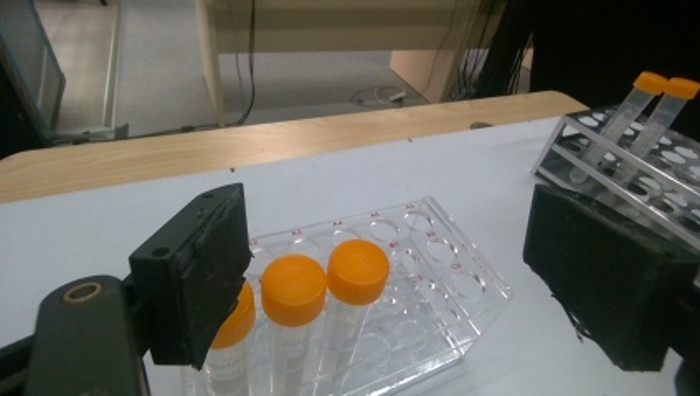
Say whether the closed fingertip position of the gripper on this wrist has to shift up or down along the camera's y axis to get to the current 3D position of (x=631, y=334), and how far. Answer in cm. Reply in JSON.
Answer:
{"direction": "down", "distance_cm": 2.5}

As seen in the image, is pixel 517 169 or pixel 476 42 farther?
pixel 476 42

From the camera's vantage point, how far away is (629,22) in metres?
1.053

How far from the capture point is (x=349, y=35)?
1.500m

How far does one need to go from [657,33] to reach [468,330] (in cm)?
123.8

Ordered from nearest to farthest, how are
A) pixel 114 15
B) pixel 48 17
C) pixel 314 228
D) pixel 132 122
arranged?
pixel 314 228 < pixel 132 122 < pixel 48 17 < pixel 114 15

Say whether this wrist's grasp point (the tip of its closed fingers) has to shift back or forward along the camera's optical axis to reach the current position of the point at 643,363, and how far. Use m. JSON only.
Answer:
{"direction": "back", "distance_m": 0.041}

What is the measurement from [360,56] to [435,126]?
216.0cm

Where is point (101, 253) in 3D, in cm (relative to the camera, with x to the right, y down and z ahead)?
(-17.3, 3.9, 24.9)

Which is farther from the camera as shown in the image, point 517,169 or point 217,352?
point 517,169

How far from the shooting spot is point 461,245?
20.3cm

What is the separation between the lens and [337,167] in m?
0.359

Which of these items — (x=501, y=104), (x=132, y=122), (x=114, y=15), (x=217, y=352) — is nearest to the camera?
(x=217, y=352)

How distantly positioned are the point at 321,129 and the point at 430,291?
0.307 metres

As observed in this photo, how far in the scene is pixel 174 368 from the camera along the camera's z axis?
0.656 feet

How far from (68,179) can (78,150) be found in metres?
0.044

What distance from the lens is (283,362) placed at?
13.6cm

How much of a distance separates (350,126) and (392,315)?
330 millimetres

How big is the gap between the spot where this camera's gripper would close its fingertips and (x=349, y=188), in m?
0.226

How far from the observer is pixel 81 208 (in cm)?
27.6

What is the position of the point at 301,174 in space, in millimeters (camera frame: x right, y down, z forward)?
(-46, -23, 344)

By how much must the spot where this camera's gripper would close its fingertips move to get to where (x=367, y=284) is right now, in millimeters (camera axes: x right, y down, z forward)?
(-4, 26, 4)

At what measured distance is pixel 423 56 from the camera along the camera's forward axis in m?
1.937

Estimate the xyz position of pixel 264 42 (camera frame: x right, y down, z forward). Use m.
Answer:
(-0.331, -0.611, 1.397)

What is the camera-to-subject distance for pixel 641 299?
6.7 centimetres

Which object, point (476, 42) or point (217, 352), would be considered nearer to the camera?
point (217, 352)

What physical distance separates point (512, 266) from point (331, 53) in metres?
2.410
